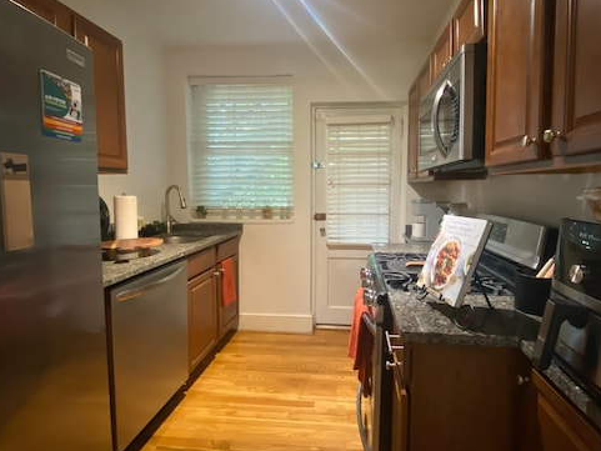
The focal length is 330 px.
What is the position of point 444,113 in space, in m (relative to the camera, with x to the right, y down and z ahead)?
(0.67, -0.53, 1.47)

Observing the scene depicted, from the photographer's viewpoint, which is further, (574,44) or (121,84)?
(121,84)

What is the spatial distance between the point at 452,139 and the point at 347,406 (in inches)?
67.0

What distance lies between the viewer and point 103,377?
1407 millimetres

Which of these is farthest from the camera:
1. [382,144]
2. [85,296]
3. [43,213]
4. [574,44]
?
[382,144]

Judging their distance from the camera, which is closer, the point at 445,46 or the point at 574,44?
the point at 574,44

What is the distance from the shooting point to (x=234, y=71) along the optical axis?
305cm

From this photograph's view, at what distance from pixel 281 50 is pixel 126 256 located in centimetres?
222

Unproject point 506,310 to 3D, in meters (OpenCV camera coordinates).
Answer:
(0.72, 0.29, 1.09)

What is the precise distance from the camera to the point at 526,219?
1478mm

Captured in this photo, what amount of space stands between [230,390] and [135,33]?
2812mm

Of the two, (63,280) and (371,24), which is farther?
(371,24)

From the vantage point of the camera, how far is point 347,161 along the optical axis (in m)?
3.07

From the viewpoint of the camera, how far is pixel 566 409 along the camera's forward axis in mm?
723

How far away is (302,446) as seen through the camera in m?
1.79

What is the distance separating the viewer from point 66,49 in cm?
115

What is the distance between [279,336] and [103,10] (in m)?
2.90

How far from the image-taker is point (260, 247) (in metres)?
3.21

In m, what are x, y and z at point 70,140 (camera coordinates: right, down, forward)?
(-0.77, -0.29, 1.17)

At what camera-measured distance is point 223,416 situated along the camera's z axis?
206 cm

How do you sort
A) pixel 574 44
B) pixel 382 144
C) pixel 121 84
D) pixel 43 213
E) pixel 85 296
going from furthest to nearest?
pixel 382 144 > pixel 121 84 > pixel 85 296 > pixel 43 213 > pixel 574 44

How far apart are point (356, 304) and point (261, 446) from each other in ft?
2.96

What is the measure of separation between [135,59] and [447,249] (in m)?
2.80
